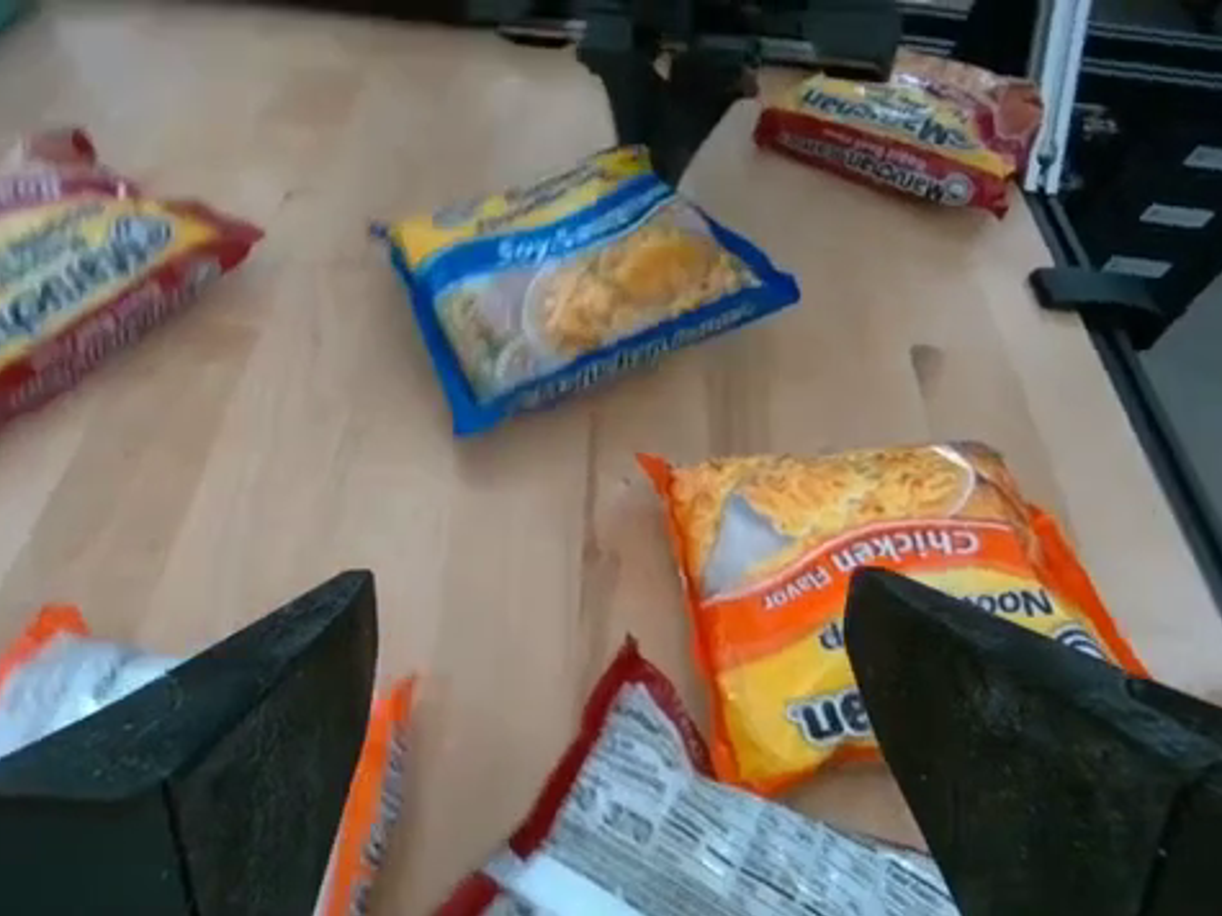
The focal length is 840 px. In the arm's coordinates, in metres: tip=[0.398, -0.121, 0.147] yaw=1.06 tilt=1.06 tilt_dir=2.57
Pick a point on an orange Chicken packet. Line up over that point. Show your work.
Orange Chicken packet: pixel (788, 618)
Where the gripper would land: (536, 864)
Offset right in the image ≈ 0.076 m
Offset up in the image ≈ 0.071 m
Image right, in the arm's axes = (cos(yaw), sin(yaw)) = (cos(1.06), sin(1.06)) = (0.489, 0.872)
Image up, in the arm's axes = (-sin(yaw), cos(yaw)) = (-0.872, 0.489)
Move = offset right × image right + offset up × image up = 0.076 × (0.489, 0.872) + 0.071 × (-0.872, 0.489) = (-0.025, 0.101) m
Target = tip + move = (0.398, -0.121) + (-0.025, 0.101) = (0.373, -0.020) m
Distance to move = √((-0.025)² + 0.101²) = 0.104 m
Lined up already (within 0.02 m)? 0.104 ≥ 0.02, so no
